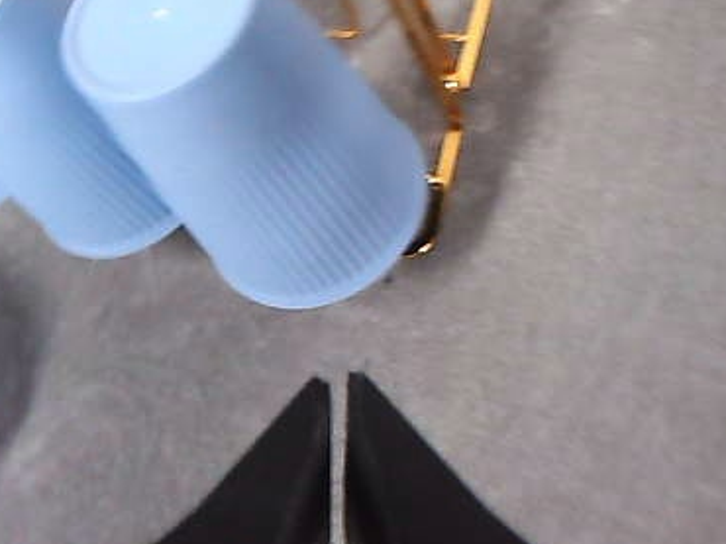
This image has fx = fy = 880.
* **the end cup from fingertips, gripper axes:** left: 2.4 cm / up: 0.9 cm / forward: 11.1 cm
